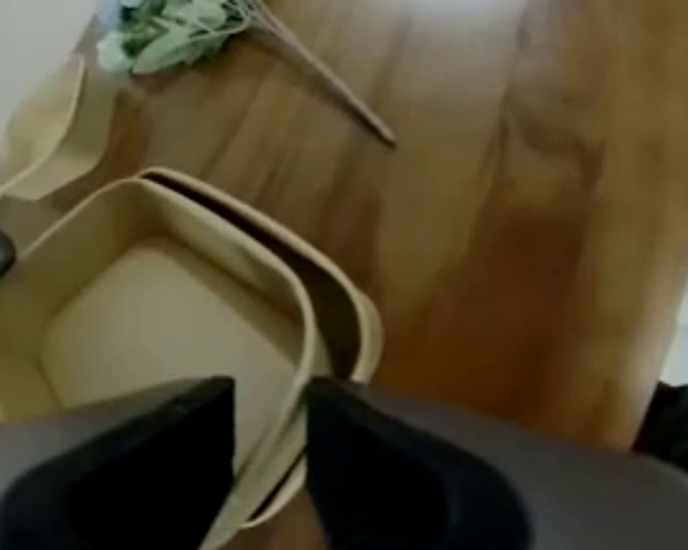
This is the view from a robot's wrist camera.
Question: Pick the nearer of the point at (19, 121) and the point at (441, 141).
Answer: the point at (441, 141)

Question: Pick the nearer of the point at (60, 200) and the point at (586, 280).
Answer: the point at (586, 280)

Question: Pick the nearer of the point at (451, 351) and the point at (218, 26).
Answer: the point at (451, 351)

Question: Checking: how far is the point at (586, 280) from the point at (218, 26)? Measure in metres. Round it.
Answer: approximately 0.26 metres

